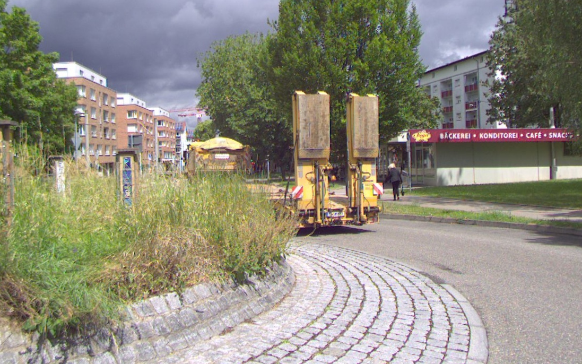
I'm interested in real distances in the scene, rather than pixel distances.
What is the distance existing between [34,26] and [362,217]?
28097mm

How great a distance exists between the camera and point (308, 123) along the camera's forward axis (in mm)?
12432

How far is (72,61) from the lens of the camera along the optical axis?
7565 cm

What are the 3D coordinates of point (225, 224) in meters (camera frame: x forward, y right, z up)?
(5.76, -0.74, -0.44)

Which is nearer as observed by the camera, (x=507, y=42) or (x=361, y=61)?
(x=361, y=61)

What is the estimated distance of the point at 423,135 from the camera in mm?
31978

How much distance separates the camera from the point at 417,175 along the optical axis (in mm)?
35031

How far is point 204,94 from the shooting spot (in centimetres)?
7315

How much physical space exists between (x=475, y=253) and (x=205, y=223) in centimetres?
567

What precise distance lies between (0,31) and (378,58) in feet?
76.6

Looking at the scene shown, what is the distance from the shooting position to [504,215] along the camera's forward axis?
14.9m

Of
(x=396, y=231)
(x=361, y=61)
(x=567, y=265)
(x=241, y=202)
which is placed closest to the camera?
(x=241, y=202)

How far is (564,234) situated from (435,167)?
21.3 metres

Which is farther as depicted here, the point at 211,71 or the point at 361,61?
the point at 211,71

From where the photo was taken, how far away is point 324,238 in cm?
1124

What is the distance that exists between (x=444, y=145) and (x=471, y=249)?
24.3 m

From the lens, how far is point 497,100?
45.5 metres

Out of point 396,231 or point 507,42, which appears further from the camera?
point 507,42

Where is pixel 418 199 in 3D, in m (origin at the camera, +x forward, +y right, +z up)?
(20.75, 4.83, -0.62)

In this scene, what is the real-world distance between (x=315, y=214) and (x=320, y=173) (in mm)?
970

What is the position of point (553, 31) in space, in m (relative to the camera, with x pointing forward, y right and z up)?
(18.74, 8.95, 5.03)

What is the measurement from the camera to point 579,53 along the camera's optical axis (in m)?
18.2

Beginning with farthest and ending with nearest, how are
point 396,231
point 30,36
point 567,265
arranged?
point 30,36, point 396,231, point 567,265
